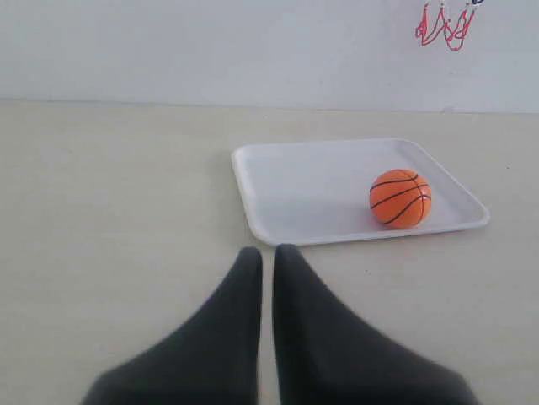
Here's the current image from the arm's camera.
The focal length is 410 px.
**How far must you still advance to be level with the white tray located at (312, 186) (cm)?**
35.4 centimeters

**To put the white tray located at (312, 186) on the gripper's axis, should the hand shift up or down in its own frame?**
down

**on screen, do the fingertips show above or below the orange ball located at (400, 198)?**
below

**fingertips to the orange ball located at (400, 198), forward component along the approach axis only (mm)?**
274 millimeters

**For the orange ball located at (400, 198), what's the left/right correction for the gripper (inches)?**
right 5.0 inches

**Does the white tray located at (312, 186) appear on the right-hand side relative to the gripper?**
yes

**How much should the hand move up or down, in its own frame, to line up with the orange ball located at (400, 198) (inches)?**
down 3.3 inches

